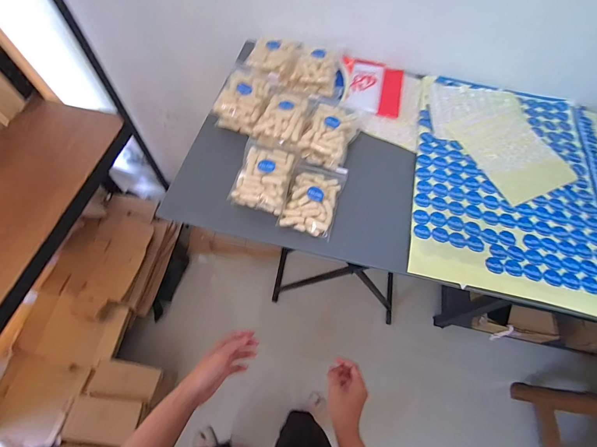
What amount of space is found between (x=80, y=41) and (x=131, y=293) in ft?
2.711

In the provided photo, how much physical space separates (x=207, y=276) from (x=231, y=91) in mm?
1162

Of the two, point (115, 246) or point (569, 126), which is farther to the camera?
point (115, 246)

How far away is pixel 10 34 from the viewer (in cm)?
90.0

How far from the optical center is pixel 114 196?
1.373m

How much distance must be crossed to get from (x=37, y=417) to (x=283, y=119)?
50.05 inches

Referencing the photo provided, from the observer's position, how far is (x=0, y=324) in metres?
0.660

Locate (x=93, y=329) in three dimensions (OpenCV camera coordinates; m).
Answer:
(-0.736, 0.382, 1.107)

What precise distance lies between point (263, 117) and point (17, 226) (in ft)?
2.167

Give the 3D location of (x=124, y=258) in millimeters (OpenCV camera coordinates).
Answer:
(-675, 136, 1199)

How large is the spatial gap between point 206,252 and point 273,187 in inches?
44.28

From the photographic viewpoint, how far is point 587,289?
48.9cm

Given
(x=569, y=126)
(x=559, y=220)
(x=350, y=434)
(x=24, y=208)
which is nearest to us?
(x=350, y=434)

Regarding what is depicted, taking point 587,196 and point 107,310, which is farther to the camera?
point 107,310

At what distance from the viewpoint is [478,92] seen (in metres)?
0.698

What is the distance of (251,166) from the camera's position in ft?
1.723

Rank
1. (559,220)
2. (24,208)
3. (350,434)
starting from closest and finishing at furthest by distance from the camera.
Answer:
(350,434), (559,220), (24,208)

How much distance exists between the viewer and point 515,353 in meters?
1.280

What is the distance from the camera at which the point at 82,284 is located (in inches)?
46.72

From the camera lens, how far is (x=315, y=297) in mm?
1660

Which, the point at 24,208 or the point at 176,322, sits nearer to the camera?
the point at 24,208

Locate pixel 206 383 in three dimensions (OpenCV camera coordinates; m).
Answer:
(-0.127, 0.222, 0.428)

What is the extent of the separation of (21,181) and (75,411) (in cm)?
73.6
